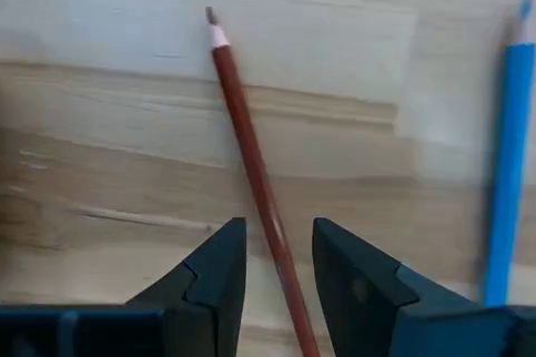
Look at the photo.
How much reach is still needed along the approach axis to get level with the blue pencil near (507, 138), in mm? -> 28 mm or so.
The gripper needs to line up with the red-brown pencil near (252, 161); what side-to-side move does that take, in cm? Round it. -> It's 1 cm to the left.
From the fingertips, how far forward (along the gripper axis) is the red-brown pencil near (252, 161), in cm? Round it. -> Estimated 3 cm.
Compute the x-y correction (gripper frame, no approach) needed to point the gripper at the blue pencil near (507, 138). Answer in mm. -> Move 81 mm to the right and 24 mm up.
